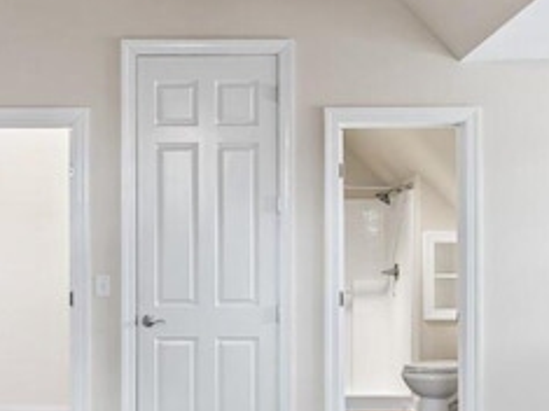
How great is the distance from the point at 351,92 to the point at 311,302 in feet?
3.97

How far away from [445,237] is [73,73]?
347 centimetres

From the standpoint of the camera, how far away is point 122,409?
4.62 meters

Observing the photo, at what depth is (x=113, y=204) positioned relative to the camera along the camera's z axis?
15.6 feet

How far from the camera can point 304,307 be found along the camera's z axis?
4.80m

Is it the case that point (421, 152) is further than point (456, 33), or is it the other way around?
point (421, 152)

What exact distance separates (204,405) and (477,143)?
6.98 feet

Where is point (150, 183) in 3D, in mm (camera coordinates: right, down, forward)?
(-707, -123, 4791)

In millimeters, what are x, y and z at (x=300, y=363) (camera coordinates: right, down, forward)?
(140, 892, 4767)

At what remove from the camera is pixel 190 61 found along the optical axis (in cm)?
489

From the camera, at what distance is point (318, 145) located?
16.1ft

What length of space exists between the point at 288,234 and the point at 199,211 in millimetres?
518

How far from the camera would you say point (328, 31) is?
497 cm

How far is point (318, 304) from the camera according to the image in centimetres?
480

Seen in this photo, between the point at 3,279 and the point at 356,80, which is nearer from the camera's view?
the point at 356,80

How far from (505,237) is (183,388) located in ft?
6.57

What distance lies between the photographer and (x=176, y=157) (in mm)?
4838

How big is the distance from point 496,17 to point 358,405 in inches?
144

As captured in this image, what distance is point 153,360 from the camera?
4.69 m

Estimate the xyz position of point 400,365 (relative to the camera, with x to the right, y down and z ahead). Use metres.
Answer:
(1.03, 1.33, 7.07)
